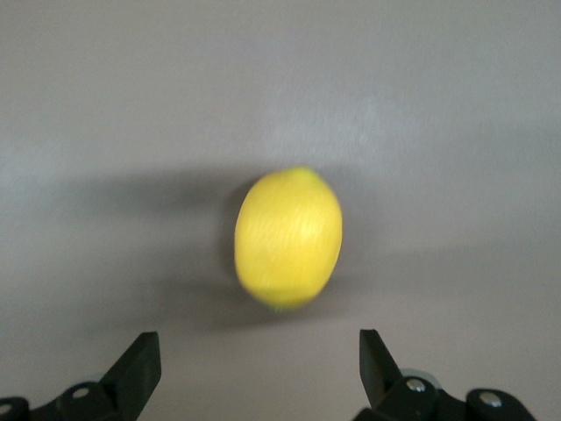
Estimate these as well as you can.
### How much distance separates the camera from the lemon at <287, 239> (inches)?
7.0 inches

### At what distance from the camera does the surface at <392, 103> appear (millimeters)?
222 millimeters

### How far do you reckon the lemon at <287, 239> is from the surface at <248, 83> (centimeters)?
10.8 centimeters

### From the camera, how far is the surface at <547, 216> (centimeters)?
23.4 centimeters

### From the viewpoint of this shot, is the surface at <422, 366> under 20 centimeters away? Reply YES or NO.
NO

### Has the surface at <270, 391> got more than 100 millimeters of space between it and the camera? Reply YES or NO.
YES

